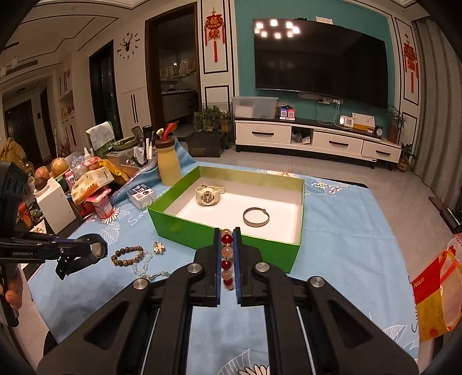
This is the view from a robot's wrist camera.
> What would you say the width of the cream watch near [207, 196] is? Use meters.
0.059
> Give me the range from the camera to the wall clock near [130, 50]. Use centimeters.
188.3
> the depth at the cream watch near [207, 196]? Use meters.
0.424
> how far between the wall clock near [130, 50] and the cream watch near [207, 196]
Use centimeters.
308.0
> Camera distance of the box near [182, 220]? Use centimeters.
28.5
